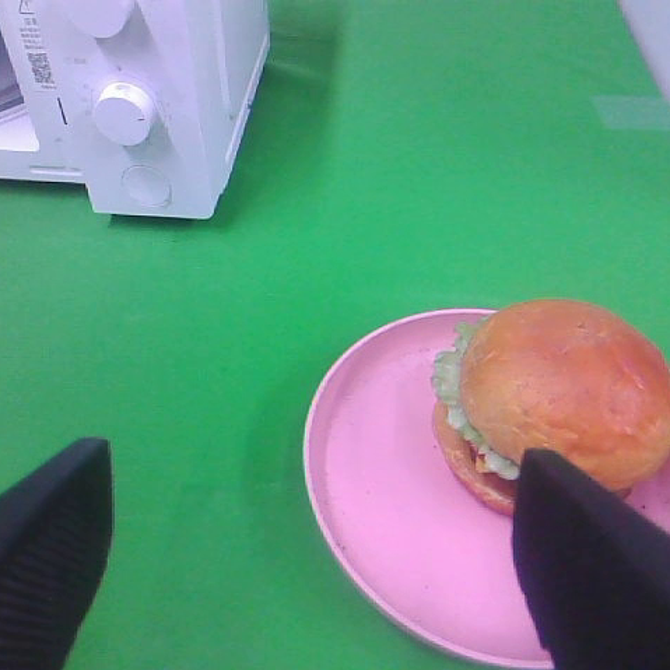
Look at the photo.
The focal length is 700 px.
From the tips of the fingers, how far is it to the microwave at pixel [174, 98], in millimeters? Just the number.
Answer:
384
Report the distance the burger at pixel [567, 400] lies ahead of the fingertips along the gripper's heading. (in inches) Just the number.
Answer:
7.0
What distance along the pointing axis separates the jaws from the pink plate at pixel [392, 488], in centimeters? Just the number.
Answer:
22.0
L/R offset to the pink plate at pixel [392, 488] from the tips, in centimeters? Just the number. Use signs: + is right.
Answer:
+4.3
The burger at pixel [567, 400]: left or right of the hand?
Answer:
right
